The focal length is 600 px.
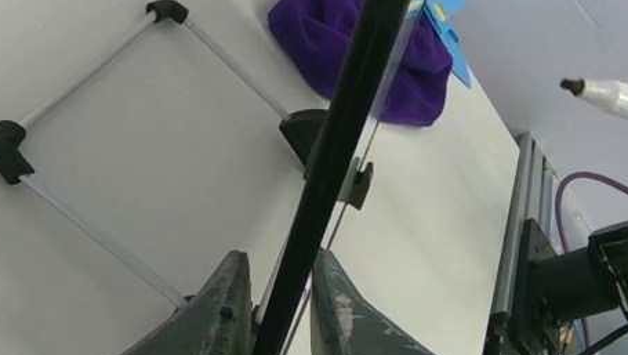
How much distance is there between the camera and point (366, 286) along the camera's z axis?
38.2 centimetres

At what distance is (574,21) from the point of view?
0.753 m

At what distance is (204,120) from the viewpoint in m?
0.326

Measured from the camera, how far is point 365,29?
86 mm

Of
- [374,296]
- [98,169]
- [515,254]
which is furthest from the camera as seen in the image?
[515,254]

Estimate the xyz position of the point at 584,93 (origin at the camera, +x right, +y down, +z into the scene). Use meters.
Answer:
(0.066, -0.020, 0.149)

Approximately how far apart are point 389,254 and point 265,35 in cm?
17.5

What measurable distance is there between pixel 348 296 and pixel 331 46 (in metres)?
0.333

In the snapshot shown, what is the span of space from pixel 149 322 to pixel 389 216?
23.4cm

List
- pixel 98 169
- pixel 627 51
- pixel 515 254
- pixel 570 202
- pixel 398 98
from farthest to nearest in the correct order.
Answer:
1. pixel 570 202
2. pixel 627 51
3. pixel 515 254
4. pixel 398 98
5. pixel 98 169

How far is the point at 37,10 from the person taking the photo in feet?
0.875

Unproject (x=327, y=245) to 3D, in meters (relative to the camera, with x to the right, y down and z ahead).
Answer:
(0.008, 0.041, 0.361)

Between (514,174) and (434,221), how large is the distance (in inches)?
10.39

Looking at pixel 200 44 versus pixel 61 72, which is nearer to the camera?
pixel 61 72

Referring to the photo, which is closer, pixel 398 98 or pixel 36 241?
pixel 36 241

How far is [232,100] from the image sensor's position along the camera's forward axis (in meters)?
0.353

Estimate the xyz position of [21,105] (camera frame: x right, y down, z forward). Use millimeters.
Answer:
(-121, -30, 241)

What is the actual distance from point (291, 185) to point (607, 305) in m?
0.353

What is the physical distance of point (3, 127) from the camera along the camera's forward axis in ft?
0.742

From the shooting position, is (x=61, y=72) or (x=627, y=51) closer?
(x=61, y=72)

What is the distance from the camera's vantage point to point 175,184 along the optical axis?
0.291 meters

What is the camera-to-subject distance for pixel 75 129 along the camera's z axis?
257 millimetres

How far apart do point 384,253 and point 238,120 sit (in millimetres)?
143
